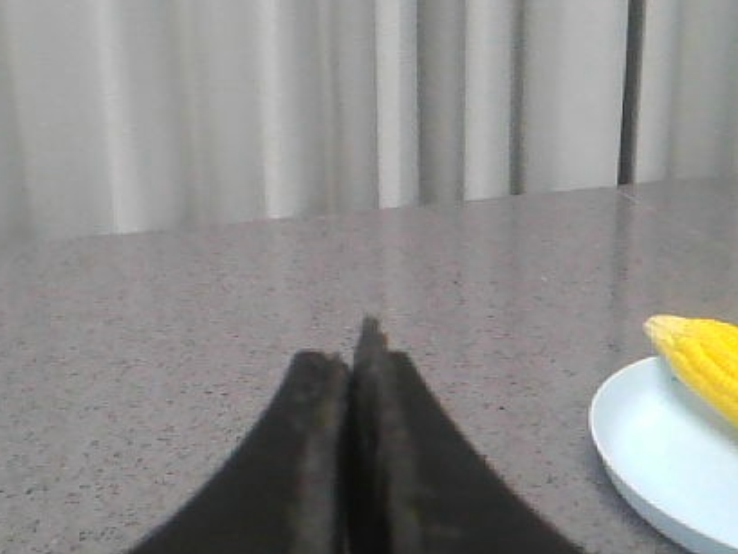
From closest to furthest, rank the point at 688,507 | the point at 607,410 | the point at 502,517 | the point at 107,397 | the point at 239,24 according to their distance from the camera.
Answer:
the point at 502,517 < the point at 688,507 < the point at 607,410 < the point at 107,397 < the point at 239,24

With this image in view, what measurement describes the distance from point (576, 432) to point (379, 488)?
38.3 cm

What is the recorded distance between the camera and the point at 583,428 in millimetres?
459

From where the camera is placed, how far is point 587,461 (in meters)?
0.434

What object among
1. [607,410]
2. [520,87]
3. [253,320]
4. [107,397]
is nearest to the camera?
[607,410]

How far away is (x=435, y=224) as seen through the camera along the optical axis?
0.766m

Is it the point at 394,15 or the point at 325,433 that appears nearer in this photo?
the point at 325,433

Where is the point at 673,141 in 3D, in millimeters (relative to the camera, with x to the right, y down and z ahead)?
(306, -136, 888)

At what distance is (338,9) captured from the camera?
2.512 feet

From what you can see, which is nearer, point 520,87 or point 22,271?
point 22,271

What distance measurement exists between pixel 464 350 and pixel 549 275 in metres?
0.139

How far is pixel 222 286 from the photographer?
65.0 cm

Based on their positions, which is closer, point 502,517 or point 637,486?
point 502,517

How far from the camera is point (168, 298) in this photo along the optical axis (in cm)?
62.8

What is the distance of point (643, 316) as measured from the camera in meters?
0.580

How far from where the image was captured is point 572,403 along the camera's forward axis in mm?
483

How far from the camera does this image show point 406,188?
82.1 cm

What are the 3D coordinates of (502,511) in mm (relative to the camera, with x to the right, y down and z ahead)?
(12, 21, 82)

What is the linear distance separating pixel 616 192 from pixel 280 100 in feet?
1.071

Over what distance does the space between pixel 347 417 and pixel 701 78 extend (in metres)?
0.860

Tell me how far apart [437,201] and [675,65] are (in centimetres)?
26.7

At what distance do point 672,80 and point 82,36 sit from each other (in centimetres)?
55.1

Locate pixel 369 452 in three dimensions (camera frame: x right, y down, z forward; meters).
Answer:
(0.000, 0.020, 0.102)
